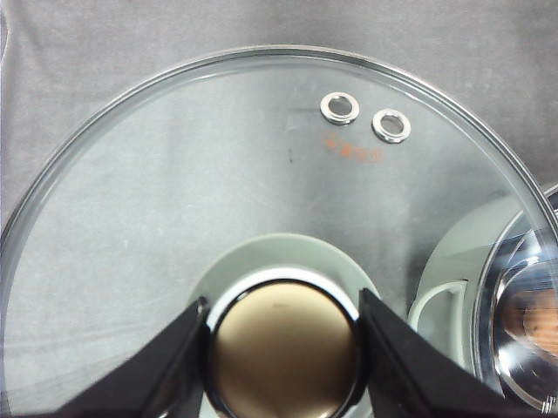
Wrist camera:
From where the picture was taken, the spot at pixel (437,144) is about 40.4 cm away.
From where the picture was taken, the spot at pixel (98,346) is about 38.7 cm away.
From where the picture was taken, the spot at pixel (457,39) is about 44.4 cm away.
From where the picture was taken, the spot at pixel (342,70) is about 16.9 cm away.
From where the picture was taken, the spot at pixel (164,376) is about 8.0 cm away.
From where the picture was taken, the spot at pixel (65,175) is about 16.6 cm away.
